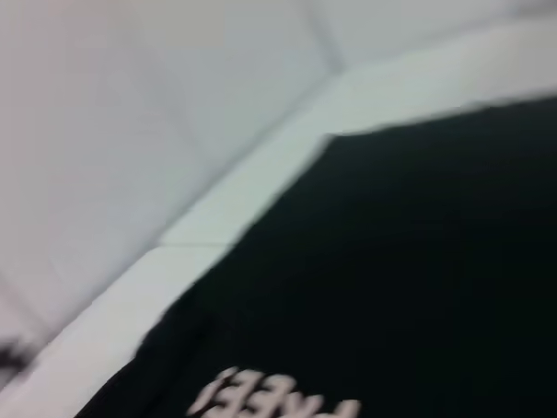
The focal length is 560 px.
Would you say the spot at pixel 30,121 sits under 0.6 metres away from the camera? No
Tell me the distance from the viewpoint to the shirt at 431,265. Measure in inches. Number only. 20.0
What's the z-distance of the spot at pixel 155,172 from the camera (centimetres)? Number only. 94.2
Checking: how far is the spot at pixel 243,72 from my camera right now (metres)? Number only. 1.045
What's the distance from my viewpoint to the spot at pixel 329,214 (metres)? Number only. 0.706
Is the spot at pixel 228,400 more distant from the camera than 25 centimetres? Yes
